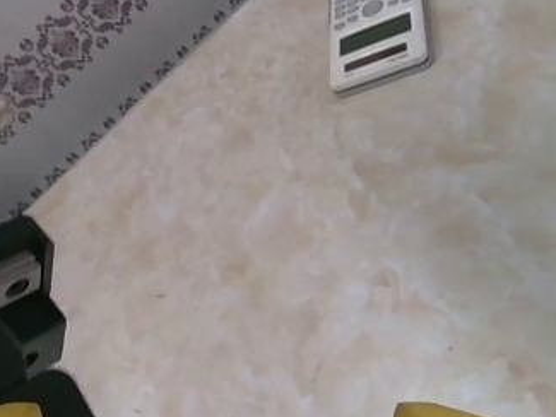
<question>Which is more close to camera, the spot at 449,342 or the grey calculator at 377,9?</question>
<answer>The spot at 449,342.</answer>
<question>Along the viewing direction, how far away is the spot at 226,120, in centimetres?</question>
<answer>59.4 centimetres.</answer>
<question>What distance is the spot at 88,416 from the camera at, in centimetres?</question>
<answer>13.0 centimetres.</answer>
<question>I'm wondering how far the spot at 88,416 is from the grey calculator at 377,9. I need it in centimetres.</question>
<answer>47.9 centimetres.</answer>
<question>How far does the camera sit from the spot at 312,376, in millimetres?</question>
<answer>411 millimetres.</answer>
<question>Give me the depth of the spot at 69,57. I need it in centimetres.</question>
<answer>70.9 centimetres.</answer>
